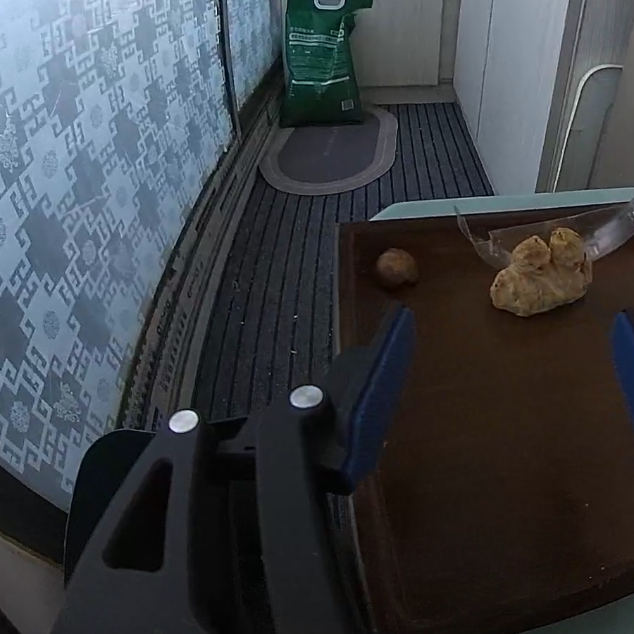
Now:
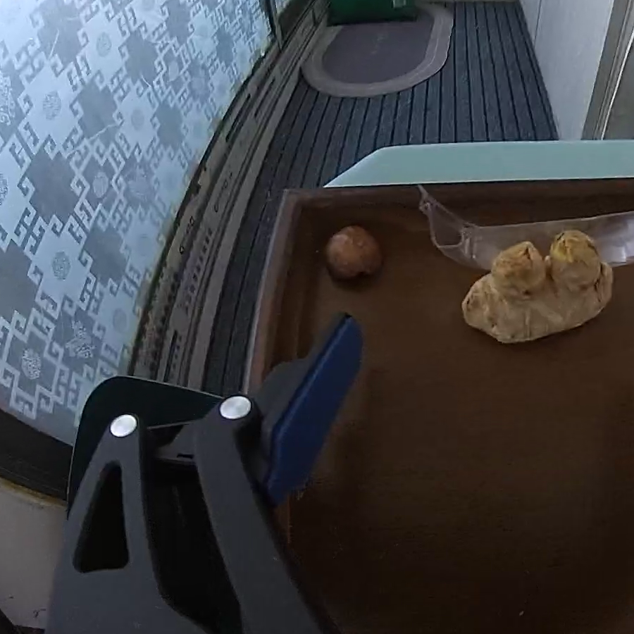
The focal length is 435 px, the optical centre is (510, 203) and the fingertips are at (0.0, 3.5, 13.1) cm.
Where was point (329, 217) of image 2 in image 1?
[375, 242]
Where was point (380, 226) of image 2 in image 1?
[414, 249]
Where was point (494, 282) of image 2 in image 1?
[515, 267]
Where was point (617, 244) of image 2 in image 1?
[591, 245]
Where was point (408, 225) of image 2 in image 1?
[436, 248]
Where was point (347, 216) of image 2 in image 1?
[391, 240]
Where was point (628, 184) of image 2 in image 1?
[590, 209]
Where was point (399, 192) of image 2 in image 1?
[427, 222]
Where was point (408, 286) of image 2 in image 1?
[436, 294]
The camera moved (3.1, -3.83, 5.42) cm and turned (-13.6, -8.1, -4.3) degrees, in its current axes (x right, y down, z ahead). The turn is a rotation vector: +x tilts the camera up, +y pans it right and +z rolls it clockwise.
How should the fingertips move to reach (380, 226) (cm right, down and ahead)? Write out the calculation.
Same point in image 1: (414, 249)
Lens distortion: small
Corrected for the turn = (414, 249) rotated by (13.6, 8.1, 4.3) degrees = (478, 140)
Shift in x = 478 - 380 = 98 px
Pixels from centre = 478 - 510 = -32 px
Depth = (focal length * move right - pixels from centre * move ahead) / shift = (435 * 3.1 - (-32) * 5.42) / 98 = (1348.5 - (-173.44)) / 98 = 1521.94 / 98 = 15.5 cm
Right of the camera ≈ -4.8 cm
Down from the camera ≈ 0.8 cm
Offset = (right, down, depth) - fingertips = (-4.8, 0.8, 15.5) - (0.0, 3.5, 13.1) = (-4.8, -2.7, 2.4) cm
Is that point where the fingertips would close? no
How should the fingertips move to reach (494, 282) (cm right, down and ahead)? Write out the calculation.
Same point in image 1: (515, 267)
Lens distortion: small
Corrected for the turn = (515, 267) rotated by (13.6, 8.1, 4.3) degrees = (576, 166)
Shift in y = 166 - 282 = -116 px
Pixels from centre = 166 - 203 = -37 px
Depth = (focal length * move down - pixels from centre * move ahead) / shift = (435 * (-3.83) - (-37) * 5.42) / (-116) = (-1666.05 - (-200.54)) / (-116) = -1465.51 / (-116) = 12.6 cm
Right of the camera = (x - centre x) * depth / focal length = (494 - 510) * 12.6 / 435 = -0.5 cm
Down from the camera = (y - centre y) * depth / focal length = (282 - 203) * 12.6 / 435 = 2.3 cm
Offset = (right, down, depth) - fingertips = (-0.5, 2.3, 12.6) - (0.0, 3.5, 13.1) = (-0.5, -1.2, -0.5) cm
Is that point where the fingertips would close? maybe
